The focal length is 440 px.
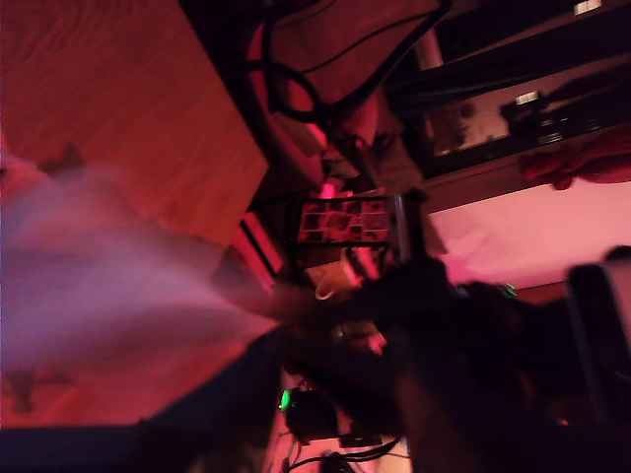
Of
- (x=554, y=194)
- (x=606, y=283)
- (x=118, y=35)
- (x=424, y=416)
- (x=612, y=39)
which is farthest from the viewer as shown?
(x=554, y=194)

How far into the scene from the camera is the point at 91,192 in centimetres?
37.9

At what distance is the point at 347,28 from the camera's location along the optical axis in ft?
3.82

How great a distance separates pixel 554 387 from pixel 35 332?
0.32 m

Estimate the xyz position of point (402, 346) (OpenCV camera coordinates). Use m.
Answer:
(0.020, 0.027, 0.113)

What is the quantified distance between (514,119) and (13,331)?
2799 millimetres

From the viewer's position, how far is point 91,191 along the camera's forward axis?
0.38m

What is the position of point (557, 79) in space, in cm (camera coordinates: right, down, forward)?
(130.9, -90.5, 249.5)

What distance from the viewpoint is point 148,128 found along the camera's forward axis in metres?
0.47

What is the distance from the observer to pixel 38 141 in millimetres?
346

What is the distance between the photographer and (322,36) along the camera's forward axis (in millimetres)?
1183

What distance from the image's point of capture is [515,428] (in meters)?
0.07

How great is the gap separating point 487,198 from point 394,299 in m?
2.83

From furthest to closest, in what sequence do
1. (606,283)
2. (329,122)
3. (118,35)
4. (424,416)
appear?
(329,122) > (118,35) > (606,283) > (424,416)

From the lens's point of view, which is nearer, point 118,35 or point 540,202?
point 118,35

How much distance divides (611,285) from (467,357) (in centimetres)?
6.3

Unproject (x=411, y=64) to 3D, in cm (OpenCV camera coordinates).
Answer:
(48.2, -95.8, 241.6)

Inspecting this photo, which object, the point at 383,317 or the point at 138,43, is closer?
the point at 383,317

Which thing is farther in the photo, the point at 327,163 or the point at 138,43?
the point at 327,163

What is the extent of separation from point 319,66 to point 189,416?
122.1 centimetres

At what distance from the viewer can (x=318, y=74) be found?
1200 mm

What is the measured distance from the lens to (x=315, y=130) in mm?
1206

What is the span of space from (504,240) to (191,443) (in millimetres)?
3048
